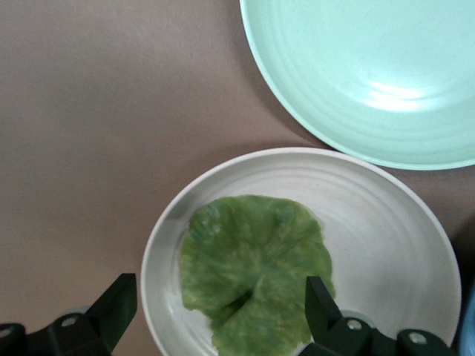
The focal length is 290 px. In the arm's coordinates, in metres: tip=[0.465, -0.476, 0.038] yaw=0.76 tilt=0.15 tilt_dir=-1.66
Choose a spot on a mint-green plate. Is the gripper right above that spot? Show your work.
Mint-green plate: at (375, 76)
Going straight down, the gripper lands at: (229, 266)
Offset right in the picture ≈ 0.087 m
Offset up in the picture ≈ 0.119 m
Picture right, in the arm's axes = (cos(yaw), sin(yaw)) = (cos(0.76), sin(0.76)) = (0.725, 0.689)
Picture up, in the arm's axes = (-sin(yaw), cos(yaw)) = (-0.689, 0.725)
Move = offset right * picture right + offset up * picture up = 0.087 * (0.725, 0.689) + 0.119 * (-0.689, 0.725) = (-0.019, 0.146) m
Target = tip + move = (0.465, -0.476) + (-0.019, 0.146) = (0.446, -0.330) m
Length of the move = sqrt((-0.019)^2 + 0.146^2) = 0.147 m
Lined up (within 0.02 m)? 0.147 >= 0.02, so no
